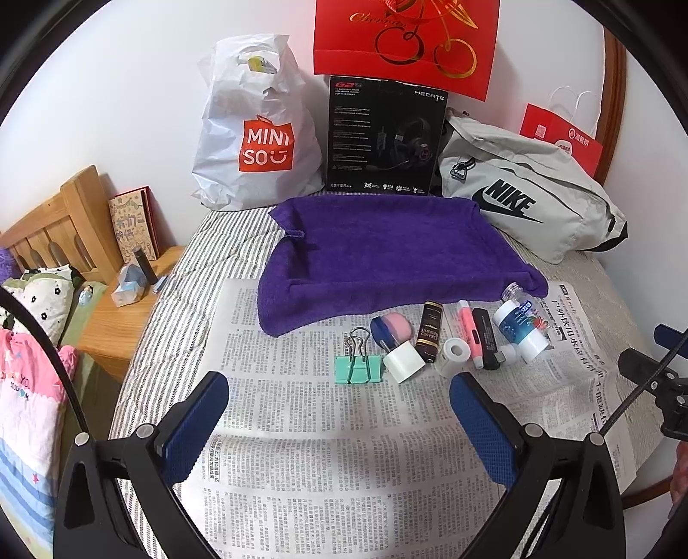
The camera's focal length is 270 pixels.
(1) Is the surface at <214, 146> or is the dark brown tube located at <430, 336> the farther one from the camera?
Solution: The surface at <214, 146>
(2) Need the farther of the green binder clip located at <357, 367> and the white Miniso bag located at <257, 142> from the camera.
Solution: The white Miniso bag
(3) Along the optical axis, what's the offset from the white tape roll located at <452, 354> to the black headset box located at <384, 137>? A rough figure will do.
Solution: About 0.18 m
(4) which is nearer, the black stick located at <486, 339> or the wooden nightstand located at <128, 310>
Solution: The black stick
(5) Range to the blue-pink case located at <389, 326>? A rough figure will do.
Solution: About 0.26 m
